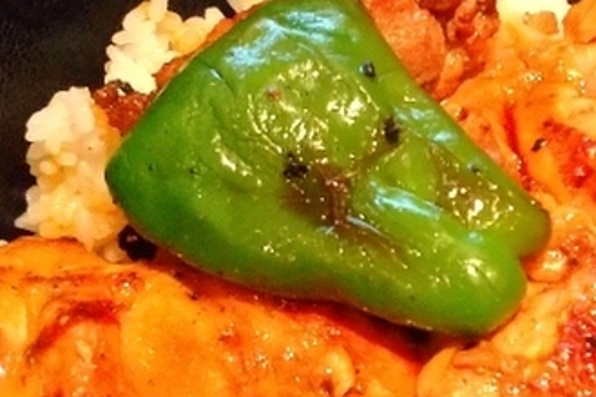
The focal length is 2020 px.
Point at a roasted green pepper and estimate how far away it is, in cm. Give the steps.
Location: (326, 176)
Edge pixels: (153, 100), (522, 271)
Apparent size = √((522 − 153)² + (271 − 100)²) = 407 px
Real size ≈ 6.2 cm
Distance = focal length × real size ÷ apparent size = 2020 × 6.2 ÷ 407 = 30.8 cm
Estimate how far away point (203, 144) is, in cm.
30.7
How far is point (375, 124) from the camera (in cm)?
31.4
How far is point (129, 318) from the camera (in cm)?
30.9
